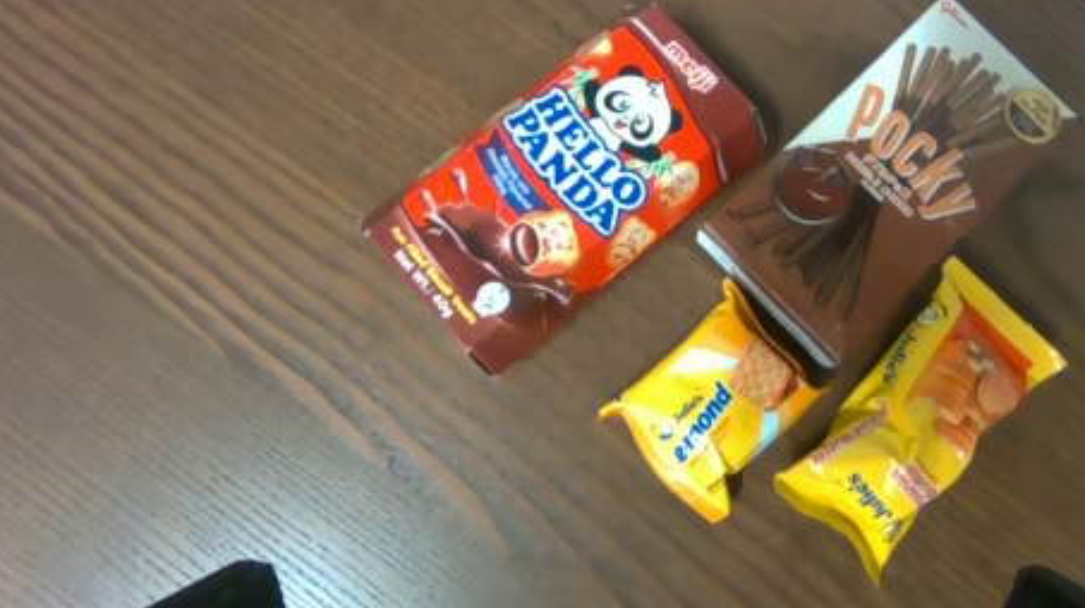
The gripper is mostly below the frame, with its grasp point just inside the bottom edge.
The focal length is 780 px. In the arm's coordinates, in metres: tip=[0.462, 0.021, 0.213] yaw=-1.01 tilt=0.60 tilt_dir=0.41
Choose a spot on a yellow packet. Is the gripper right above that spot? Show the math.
Yellow packet: at (961, 365)
Going straight down, the gripper lands at: (575, 488)
Error right in the image ≈ 0.145 m
Error up in the image ≈ 0.049 m
Image right, in the arm's axes = (cos(yaw), sin(yaw)) = (cos(-1.01), sin(-1.01)) = (0.532, -0.847)
Image up, in the arm's axes = (-sin(yaw), cos(yaw)) = (0.847, 0.532)
Move = error right · image right + error up · image up = 0.145 · (0.532, -0.847) + 0.049 · (0.847, 0.532) = (0.119, -0.097) m
Target = tip + move = (0.462, 0.021) + (0.119, -0.097) = (0.581, -0.076) m
Distance to move = √(0.119² + (-0.097)²) = 0.154 m
Lined up (within 0.02 m)? 0.154 ≥ 0.02, so no
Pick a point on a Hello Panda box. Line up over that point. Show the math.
Hello Panda box: at (542, 207)
Going straight down, the gripper lands at: (575, 488)
Error right in the image ≈ -0.016 m
Error up in the image ≈ 0.103 m
Image right, in the arm's axes = (cos(yaw), sin(yaw)) = (cos(-1.01), sin(-1.01)) = (0.532, -0.847)
Image up, in the arm's axes = (-sin(yaw), cos(yaw)) = (0.847, 0.532)
Move = error right · image right + error up · image up = -0.016 · (0.532, -0.847) + 0.103 · (0.847, 0.532) = (0.079, 0.068) m
Target = tip + move = (0.462, 0.021) + (0.079, 0.068) = (0.541, 0.089) m
Distance to move = √(0.079² + 0.068²) = 0.104 m
Lined up before moving (within 0.02 m)? 0.104 ≥ 0.02, so no
